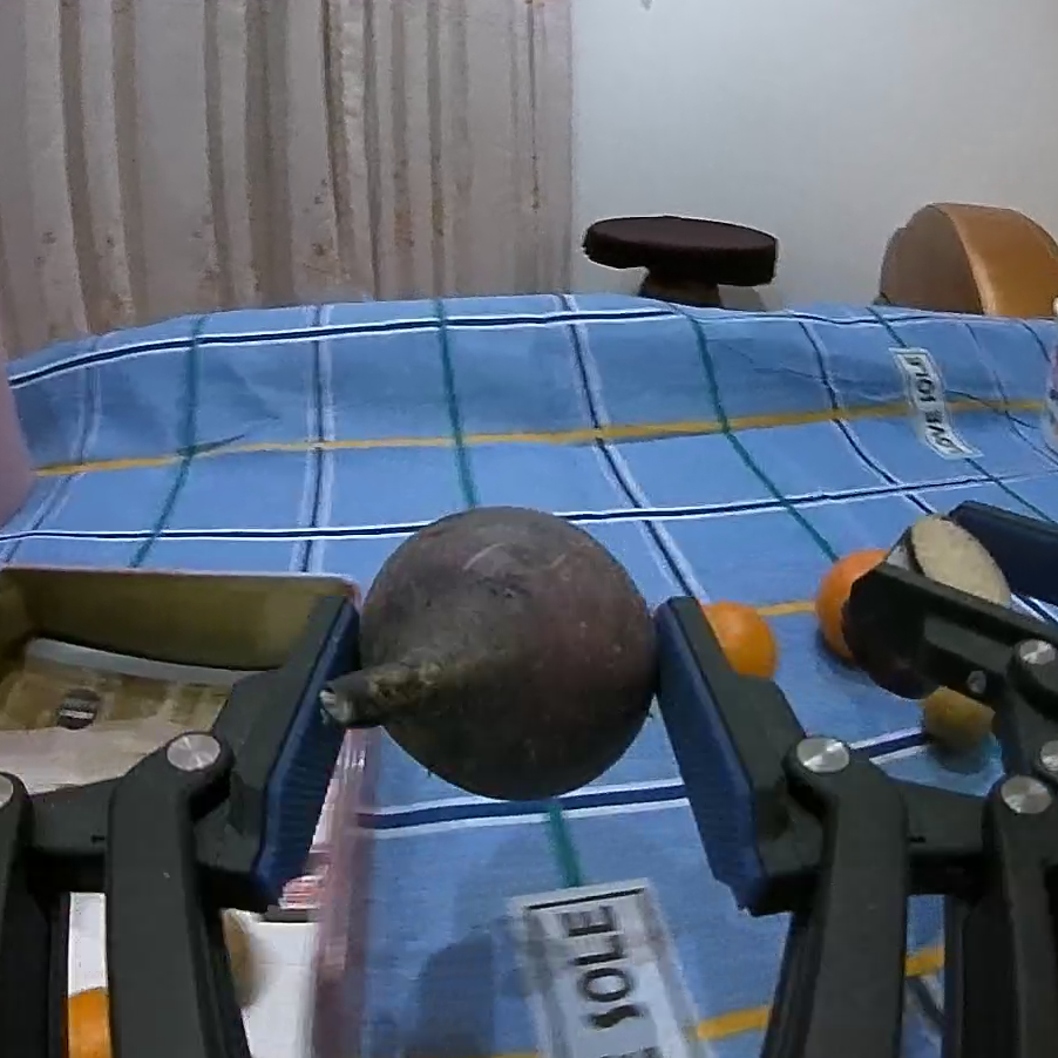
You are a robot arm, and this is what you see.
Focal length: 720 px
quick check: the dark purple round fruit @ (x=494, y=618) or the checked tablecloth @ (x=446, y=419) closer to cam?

The dark purple round fruit.

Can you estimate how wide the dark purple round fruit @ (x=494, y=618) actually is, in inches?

Approx. 1.9 inches.

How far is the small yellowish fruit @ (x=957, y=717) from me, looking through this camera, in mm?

Approx. 186 millimetres.

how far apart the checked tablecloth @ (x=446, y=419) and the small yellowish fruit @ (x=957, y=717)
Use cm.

Approx. 30.3 centimetres.

